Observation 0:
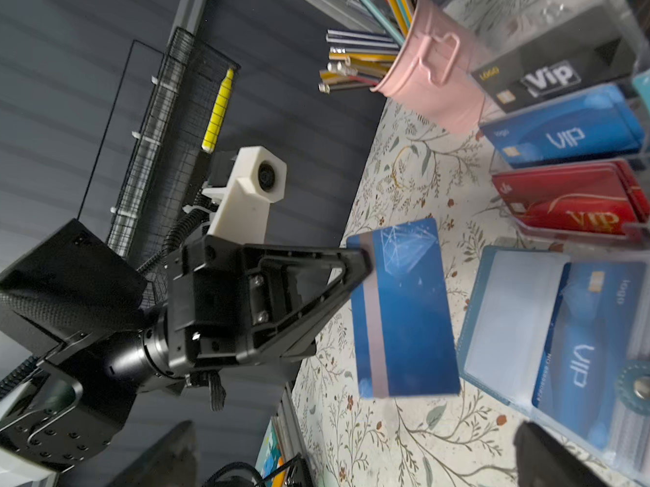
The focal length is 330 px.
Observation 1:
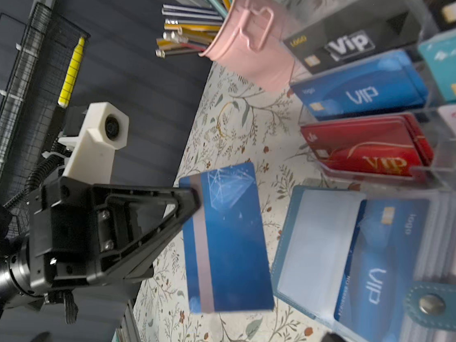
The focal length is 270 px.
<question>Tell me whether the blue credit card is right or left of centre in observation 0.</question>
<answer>right</answer>
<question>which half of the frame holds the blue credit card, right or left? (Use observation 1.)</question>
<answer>right</answer>
